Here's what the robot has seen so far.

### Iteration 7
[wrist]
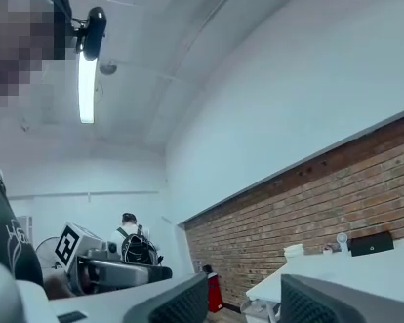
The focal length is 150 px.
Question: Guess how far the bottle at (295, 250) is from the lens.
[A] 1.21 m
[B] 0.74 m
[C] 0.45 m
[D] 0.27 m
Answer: [C] 0.45 m

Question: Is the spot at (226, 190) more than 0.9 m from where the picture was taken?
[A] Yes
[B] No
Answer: [A] Yes

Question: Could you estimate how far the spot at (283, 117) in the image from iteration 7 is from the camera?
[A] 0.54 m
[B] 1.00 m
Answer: [B] 1.00 m


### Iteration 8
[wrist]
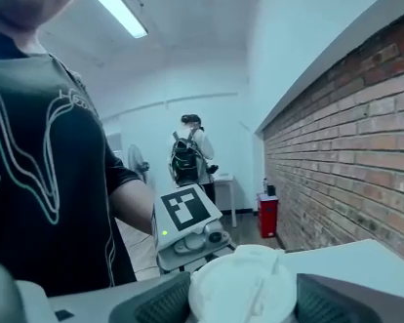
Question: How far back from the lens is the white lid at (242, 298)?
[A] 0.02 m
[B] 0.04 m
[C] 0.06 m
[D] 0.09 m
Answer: [C] 0.06 m

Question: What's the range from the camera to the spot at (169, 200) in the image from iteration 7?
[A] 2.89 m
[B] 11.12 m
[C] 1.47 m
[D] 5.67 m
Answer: [A] 2.89 m

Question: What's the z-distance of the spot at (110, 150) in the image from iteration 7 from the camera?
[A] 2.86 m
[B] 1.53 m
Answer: [A] 2.86 m

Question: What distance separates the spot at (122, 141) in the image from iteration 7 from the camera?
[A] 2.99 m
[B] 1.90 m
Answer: [A] 2.99 m

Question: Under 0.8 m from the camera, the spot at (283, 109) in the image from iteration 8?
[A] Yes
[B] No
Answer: [B] No

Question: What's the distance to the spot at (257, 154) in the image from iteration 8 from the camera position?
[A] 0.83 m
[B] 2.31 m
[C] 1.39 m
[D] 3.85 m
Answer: [B] 2.31 m

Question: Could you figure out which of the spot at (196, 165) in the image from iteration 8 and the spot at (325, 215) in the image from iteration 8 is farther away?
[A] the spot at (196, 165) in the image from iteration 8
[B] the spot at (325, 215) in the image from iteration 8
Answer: [A] the spot at (196, 165) in the image from iteration 8

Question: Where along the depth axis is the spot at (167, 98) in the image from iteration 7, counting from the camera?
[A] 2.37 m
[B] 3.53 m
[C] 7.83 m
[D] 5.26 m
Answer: [A] 2.37 m

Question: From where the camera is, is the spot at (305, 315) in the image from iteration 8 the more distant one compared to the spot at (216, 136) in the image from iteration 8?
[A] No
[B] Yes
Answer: [A] No

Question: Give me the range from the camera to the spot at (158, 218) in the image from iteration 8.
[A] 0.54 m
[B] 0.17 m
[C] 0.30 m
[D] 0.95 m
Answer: [B] 0.17 m

